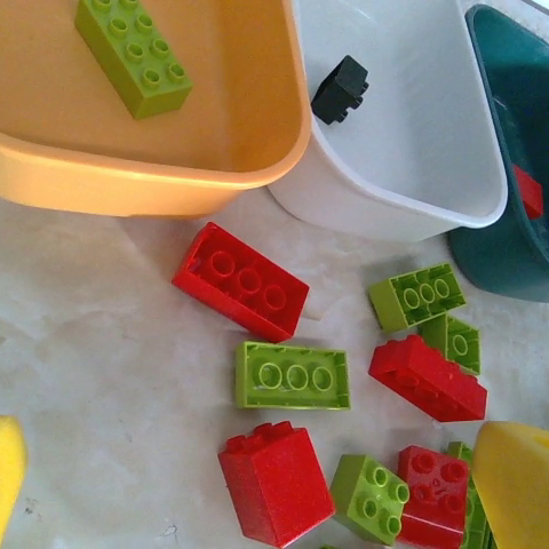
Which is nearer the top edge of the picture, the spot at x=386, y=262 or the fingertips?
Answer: The spot at x=386, y=262 is closer to the top edge than the fingertips.
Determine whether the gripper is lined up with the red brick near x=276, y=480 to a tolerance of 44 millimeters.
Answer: no
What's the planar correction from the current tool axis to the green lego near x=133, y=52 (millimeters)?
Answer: Shift 60 millimeters left and 76 millimeters up.
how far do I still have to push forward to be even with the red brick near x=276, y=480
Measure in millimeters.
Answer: 62 millimeters.
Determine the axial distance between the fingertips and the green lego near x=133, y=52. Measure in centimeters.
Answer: I'd say 18.9 centimeters.
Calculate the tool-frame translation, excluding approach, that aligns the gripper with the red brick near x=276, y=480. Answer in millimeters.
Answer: It's 12 millimeters right and 86 millimeters down in the gripper's frame.
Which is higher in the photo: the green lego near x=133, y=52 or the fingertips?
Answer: In the photo, the green lego near x=133, y=52 appears higher than the fingertips.
